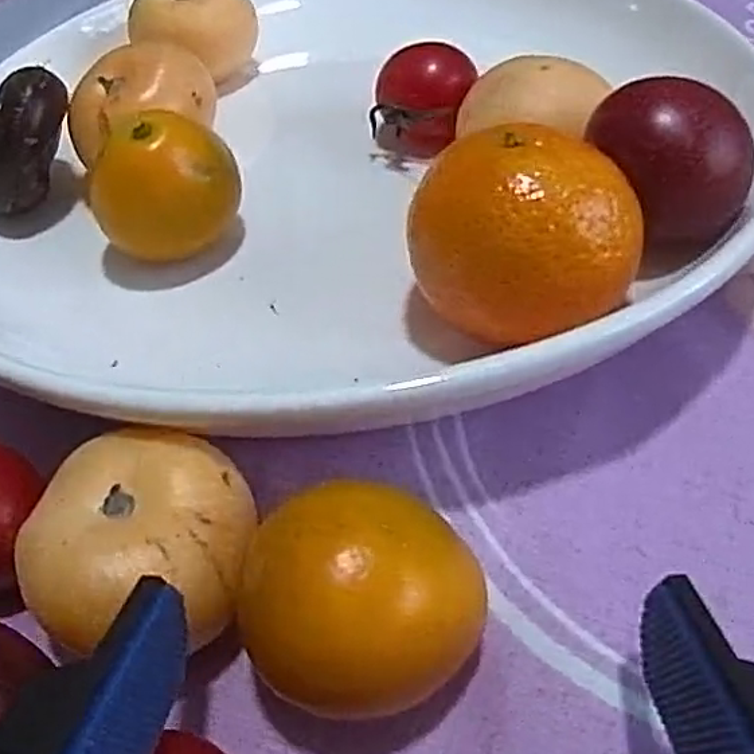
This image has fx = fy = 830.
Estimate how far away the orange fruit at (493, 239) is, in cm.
16.7
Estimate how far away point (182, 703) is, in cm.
13.7
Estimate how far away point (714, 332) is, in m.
0.19
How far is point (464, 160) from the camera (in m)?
0.16
